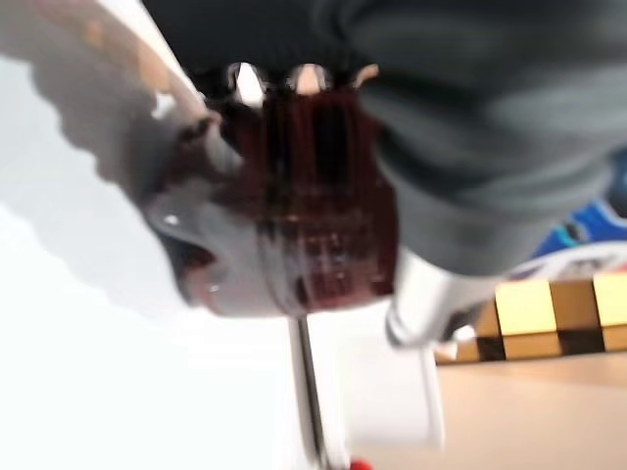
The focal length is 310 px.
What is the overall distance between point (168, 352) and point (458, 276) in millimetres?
97

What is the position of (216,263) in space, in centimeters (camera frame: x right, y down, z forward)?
(-3.7, 0.4, 10.7)

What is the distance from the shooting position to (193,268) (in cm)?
11.2

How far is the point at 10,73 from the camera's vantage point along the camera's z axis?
2.59 inches

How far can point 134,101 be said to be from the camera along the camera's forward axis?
105mm

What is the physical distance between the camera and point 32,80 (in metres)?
0.071

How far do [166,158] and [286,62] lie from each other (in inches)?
2.78

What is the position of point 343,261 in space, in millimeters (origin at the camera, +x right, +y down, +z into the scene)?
(7, 3, 98)

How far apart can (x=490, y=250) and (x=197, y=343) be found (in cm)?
11.1

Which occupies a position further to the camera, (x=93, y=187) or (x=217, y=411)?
(x=217, y=411)

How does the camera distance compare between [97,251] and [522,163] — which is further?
[97,251]

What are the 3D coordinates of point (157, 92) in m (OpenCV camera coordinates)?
(-0.062, -0.061, 0.116)

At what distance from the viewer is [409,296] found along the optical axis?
0.087 meters

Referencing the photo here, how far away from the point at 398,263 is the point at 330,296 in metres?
0.027

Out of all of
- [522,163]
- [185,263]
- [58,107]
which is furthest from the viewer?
[185,263]

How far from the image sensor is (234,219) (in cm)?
9.7

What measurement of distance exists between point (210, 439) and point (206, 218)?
0.303 ft

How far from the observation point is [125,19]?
10.4 centimetres

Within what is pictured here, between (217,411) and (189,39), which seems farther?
(217,411)

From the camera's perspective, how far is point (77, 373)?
7.5 cm

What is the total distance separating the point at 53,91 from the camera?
0.076 m

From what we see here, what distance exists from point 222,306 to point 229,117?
67mm

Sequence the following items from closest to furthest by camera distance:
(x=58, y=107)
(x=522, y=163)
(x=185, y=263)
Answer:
1. (x=522, y=163)
2. (x=58, y=107)
3. (x=185, y=263)
